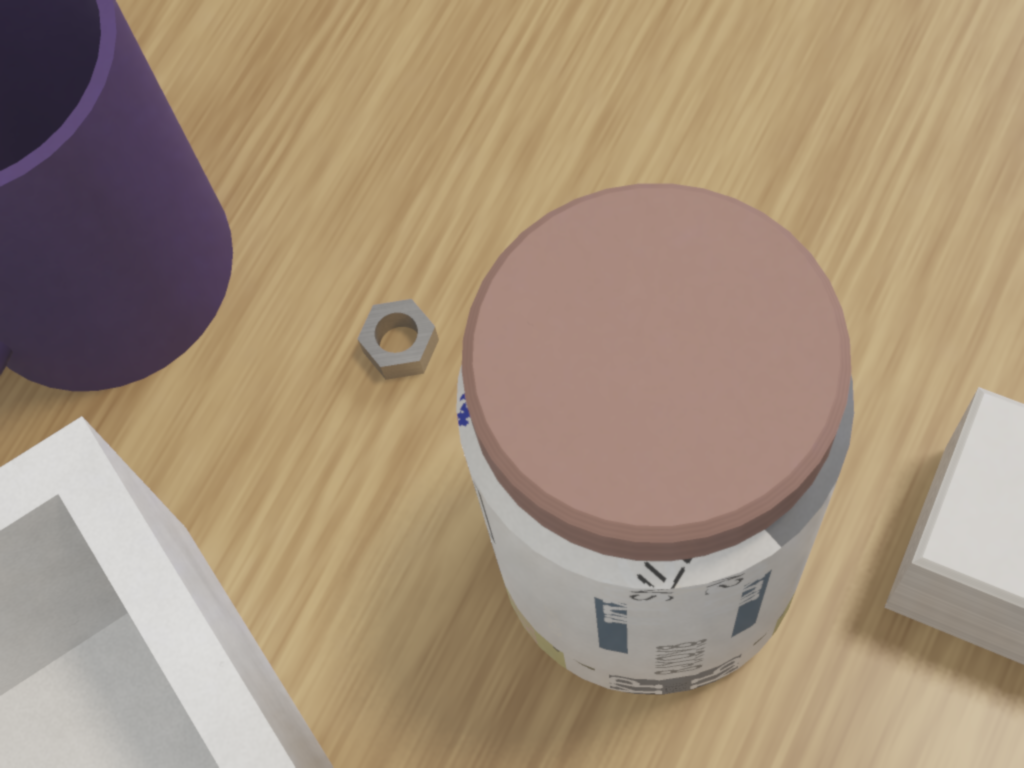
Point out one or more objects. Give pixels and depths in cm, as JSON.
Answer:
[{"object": "nut", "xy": [393, 319], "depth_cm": 38.2}]

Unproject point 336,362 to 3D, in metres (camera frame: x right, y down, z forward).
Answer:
(-0.042, -0.005, 0.384)

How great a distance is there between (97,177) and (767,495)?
0.151 meters

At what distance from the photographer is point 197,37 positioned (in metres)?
0.421

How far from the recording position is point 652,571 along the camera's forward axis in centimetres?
25.7

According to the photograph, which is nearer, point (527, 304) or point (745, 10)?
point (527, 304)

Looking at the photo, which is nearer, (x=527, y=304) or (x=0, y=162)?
(x=527, y=304)

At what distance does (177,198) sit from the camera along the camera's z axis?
1.149 feet

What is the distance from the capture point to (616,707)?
13.76 inches

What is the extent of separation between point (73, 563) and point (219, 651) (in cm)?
5.6

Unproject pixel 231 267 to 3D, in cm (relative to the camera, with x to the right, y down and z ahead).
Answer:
(-6.9, -2.9, 39.5)

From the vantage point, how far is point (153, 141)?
0.332 metres

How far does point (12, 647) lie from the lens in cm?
34.0

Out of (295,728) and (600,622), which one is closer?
(600,622)

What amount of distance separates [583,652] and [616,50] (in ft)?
0.546

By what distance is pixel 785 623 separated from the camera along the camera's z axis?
0.353 m

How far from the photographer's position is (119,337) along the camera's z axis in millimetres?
364

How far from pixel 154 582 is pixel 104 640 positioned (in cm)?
7.9
